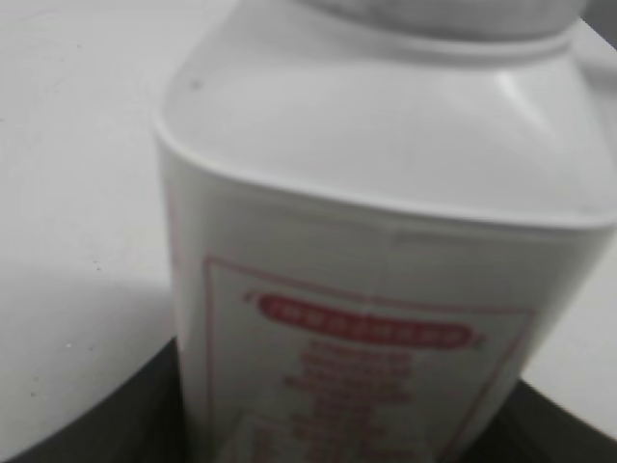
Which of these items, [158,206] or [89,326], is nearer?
[89,326]

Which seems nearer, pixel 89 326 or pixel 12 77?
pixel 89 326

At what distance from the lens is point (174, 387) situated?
0.273 feet

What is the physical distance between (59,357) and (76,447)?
0.075 meters

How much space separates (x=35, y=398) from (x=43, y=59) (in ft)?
0.653

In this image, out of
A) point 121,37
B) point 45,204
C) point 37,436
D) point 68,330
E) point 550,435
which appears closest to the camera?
point 550,435

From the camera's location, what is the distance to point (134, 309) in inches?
5.68

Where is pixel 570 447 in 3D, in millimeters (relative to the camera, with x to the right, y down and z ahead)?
(36, 31, 65)

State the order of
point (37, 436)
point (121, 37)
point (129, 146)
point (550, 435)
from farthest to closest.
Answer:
point (121, 37) → point (129, 146) → point (37, 436) → point (550, 435)

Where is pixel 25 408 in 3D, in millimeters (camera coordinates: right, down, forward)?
(-69, 47, 117)

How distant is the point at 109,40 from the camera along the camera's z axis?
282 millimetres

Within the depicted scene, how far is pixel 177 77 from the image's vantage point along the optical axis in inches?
10.10

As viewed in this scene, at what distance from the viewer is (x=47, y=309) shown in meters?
0.140

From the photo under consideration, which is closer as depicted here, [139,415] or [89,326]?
[139,415]

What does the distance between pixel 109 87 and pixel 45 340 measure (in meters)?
0.151

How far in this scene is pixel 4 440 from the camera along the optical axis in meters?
0.111

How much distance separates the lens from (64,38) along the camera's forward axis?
276mm

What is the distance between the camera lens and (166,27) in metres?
0.311

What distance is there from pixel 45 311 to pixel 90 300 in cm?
1.2

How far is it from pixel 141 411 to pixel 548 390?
4.85 inches

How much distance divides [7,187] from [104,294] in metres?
0.066

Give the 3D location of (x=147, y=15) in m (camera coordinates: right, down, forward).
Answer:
(-0.108, -0.134, 0.320)

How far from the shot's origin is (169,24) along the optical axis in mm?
315
